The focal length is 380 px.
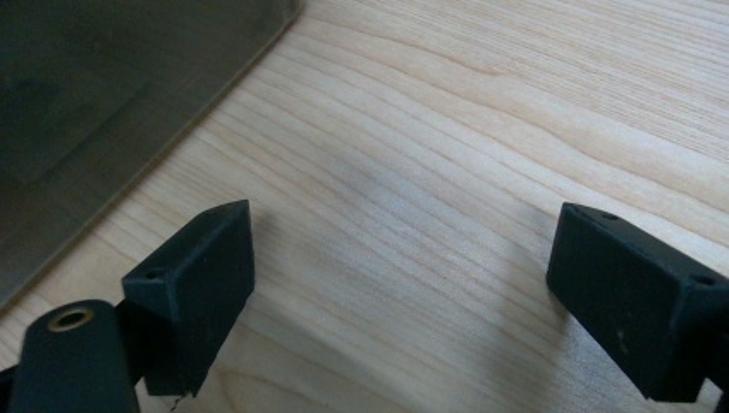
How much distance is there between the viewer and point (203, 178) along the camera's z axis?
0.116 metres

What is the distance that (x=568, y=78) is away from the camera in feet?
0.446

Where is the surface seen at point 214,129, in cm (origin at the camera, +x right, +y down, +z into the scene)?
(-5.0, -2.6, 12.5)

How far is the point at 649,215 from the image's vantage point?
11.0 cm

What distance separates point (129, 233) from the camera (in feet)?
0.353

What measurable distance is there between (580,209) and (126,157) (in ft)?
0.426

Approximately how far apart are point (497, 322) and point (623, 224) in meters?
0.038

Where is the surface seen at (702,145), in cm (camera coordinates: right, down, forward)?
(11.1, -2.0, 12.2)

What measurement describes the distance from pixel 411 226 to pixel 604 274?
0.163ft

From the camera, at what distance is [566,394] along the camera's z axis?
0.289ft

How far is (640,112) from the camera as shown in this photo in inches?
5.04

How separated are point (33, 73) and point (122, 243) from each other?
8.5 cm

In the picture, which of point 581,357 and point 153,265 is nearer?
point 153,265

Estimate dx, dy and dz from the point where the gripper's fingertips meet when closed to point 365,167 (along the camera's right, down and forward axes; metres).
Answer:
(-0.008, -0.019, 0.006)

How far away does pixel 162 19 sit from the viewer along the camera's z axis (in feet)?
0.495

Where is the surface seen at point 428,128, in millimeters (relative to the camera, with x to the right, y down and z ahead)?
(22, -26, 125)

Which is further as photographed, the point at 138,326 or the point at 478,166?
the point at 478,166

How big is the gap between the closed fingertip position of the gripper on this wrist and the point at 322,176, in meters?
0.027

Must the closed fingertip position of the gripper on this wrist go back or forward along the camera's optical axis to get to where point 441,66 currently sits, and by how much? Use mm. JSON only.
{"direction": "forward", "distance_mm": 26}

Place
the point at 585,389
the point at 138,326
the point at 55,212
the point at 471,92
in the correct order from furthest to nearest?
the point at 471,92 → the point at 55,212 → the point at 585,389 → the point at 138,326

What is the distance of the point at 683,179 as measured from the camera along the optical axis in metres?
0.116

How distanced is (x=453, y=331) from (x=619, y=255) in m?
0.043

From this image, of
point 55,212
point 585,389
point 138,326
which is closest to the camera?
point 138,326

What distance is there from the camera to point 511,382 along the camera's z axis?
0.293 ft

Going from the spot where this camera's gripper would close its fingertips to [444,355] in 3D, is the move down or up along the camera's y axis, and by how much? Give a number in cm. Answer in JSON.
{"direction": "down", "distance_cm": 3.0}

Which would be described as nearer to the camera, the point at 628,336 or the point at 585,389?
the point at 628,336

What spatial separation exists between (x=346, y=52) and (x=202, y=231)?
9.7cm
